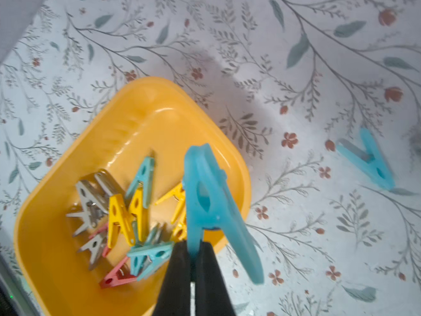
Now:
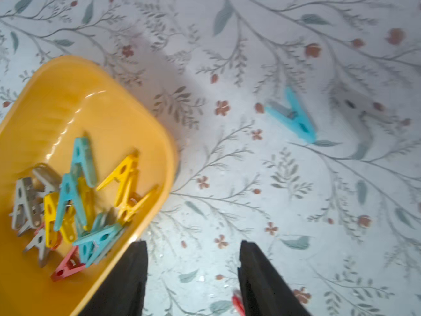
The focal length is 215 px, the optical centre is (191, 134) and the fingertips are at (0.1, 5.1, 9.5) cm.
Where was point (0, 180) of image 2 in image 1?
[68, 181]
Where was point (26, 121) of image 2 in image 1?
[102, 129]
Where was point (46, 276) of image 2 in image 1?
[95, 281]
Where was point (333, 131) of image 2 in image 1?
[412, 180]
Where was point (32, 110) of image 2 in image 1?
[109, 120]
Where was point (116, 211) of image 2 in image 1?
[170, 228]
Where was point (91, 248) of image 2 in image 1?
[142, 261]
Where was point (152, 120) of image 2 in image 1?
[223, 144]
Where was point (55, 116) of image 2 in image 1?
[124, 127]
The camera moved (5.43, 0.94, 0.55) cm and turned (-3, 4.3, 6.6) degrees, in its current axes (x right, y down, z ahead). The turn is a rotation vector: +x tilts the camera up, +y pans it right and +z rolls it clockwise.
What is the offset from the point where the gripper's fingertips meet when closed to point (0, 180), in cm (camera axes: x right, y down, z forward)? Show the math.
Match in image 1: (68, 181)
Lens distortion: small
Corrected for the turn = (68, 181) rotated by (3, -4.3, -6.6) degrees = (53, 186)
Disparity in x = 53 − 0 = 53 px
Pixels from centre = 53 − 191 = -138 px
Depth = (focal length × move right − pixels from centre × move ahead) / disparity = (215 × 5.43 − (-138) × 0.55) / 53 = (1167.45 − (-75.9)) / 53 = 1243.35 / 53 = 23.5 cm
Right of the camera ≈ -21.1 cm
Down from the camera ≈ 4.8 cm
From the fingertips = (right, down, depth) − fingertips = (-21.1, 4.8, 23.5) − (0.1, 5.1, 9.5) = (-21.2, -0.3, 14.0) cm
Is that point where the fingertips would close? no
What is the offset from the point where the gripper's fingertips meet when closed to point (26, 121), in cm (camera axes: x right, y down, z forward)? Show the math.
Match in image 1: (102, 129)
Lens distortion: small
Corrected for the turn = (102, 129) rotated by (3, -4.3, -6.6) degrees = (82, 129)
Disparity in x = 82 − 26 = 56 px
Pixels from centre = 82 − 191 = -109 px
Depth = (focal length × move right − pixels from centre × move ahead) / disparity = (215 × 5.43 − (-109) × 0.55) / 56 = (1167.45 − (-59.95)) / 56 = 1227.4 / 56 = 21.9 cm
Right of the camera = (x − centre x) × depth / focal length = (26 − 191) × 21.9 / 215 = -16.8 cm
Down from the camera = (y − centre y) × depth / focal length = (121 − 134) × 21.9 / 215 = -1.3 cm
From the fingertips = (right, down, depth) − fingertips = (-16.8, -1.3, 21.9) − (0.1, 5.1, 9.5) = (-16.9, -6.4, 12.4) cm
Is that point where the fingertips would close? no
